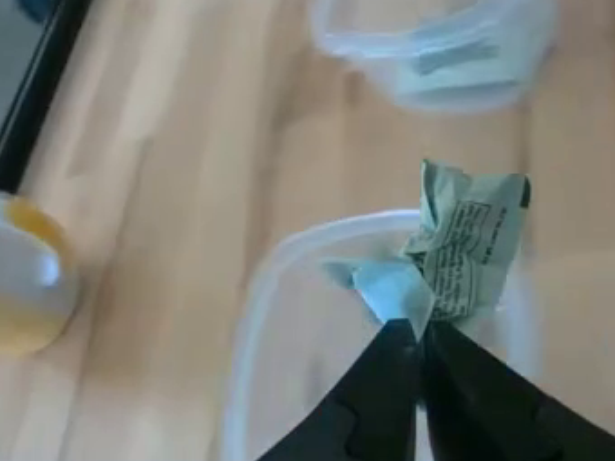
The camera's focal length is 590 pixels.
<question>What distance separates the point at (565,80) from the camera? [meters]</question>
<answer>~0.21 m</answer>
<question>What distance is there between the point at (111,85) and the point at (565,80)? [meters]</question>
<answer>~0.31 m</answer>
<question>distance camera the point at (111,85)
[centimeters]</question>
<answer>~42 cm</answer>
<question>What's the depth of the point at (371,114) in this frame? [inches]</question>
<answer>~10 in</answer>
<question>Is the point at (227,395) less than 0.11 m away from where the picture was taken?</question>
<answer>no</answer>
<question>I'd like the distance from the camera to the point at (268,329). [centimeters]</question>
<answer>~25 cm</answer>
